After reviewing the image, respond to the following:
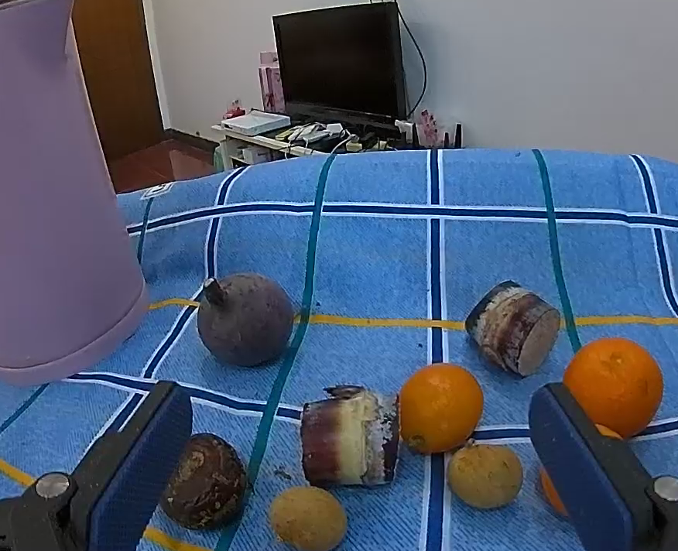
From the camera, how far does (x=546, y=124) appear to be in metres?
1.351

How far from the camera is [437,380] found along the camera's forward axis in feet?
0.621

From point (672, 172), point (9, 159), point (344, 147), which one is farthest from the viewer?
point (344, 147)

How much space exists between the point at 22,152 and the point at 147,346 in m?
0.135

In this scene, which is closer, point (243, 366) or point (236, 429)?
point (236, 429)

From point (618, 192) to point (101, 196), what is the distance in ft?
1.115

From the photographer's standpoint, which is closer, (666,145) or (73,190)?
(73,190)

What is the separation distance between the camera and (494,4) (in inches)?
51.20

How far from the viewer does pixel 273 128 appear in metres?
2.126

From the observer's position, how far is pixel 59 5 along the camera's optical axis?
19.0cm

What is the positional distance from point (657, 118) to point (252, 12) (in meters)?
2.202

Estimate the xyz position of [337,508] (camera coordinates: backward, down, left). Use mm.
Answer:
(-155, 83, 1)

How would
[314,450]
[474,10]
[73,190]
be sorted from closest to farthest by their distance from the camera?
[314,450] → [73,190] → [474,10]

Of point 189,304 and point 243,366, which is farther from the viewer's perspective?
point 189,304

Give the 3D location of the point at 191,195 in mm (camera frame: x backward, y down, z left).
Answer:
(-360, -62, 117)

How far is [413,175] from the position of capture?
12.71 inches

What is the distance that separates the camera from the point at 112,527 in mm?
68

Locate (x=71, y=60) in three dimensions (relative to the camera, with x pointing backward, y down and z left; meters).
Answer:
(-0.227, -0.124, 0.159)

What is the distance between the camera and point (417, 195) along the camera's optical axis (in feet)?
1.025

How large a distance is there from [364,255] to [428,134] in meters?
1.361

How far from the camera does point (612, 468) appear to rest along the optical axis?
0.073m

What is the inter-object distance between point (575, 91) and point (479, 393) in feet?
4.453

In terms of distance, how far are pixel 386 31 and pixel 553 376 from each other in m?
1.598
